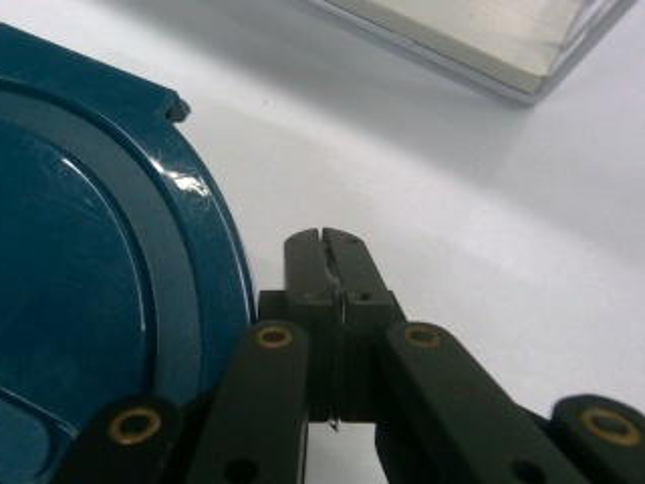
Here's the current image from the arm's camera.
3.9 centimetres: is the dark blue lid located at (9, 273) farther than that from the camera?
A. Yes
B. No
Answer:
A.
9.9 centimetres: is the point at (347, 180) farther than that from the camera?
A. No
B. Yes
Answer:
B.
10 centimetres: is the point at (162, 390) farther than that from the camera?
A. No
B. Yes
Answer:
A.
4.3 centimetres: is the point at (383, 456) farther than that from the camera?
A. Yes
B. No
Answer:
A.
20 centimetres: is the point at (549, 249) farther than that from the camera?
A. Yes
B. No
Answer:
B.
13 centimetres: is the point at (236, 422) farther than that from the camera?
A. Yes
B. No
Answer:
B.
